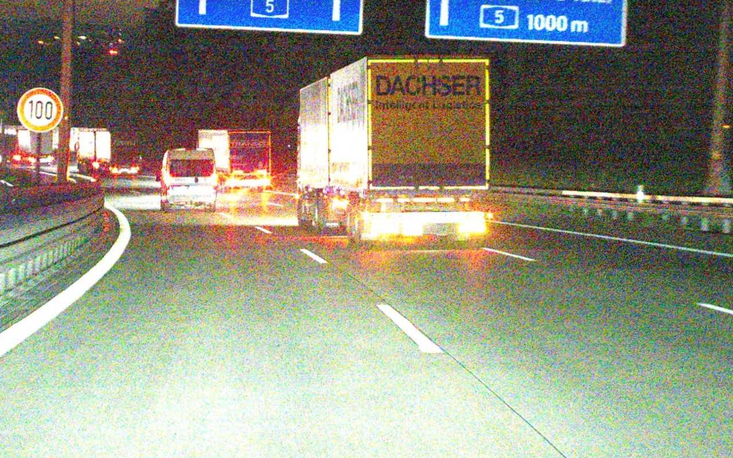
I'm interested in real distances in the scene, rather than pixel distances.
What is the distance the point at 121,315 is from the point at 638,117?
177ft

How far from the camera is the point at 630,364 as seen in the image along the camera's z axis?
16083 millimetres

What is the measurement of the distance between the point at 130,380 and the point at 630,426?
171 inches

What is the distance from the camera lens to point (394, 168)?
3874cm

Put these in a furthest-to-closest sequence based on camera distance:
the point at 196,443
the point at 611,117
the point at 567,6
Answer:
1. the point at 611,117
2. the point at 567,6
3. the point at 196,443

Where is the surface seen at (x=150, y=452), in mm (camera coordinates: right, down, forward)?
(-1203, 1240, 10924)

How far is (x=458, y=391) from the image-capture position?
45.8ft

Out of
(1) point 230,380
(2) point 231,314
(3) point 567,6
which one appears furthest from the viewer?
(3) point 567,6

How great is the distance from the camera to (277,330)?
19521 mm

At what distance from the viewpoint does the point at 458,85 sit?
39119 millimetres

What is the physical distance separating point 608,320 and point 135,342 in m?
5.41

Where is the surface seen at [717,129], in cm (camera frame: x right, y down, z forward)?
(1180, -334, 6632)

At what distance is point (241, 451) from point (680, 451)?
8.02 ft

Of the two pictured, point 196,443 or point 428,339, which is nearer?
point 196,443

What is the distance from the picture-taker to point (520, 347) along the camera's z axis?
1761 centimetres

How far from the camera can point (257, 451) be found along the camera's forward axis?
432 inches

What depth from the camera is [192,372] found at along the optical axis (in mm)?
15452

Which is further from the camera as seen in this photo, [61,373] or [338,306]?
[338,306]

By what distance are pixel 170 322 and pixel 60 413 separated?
25.6 feet

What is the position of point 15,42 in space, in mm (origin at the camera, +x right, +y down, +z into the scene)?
(-5821, -3062, 32313)

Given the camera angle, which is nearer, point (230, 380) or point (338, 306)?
point (230, 380)

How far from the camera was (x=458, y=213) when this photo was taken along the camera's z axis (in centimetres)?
3925

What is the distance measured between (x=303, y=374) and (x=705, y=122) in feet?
173
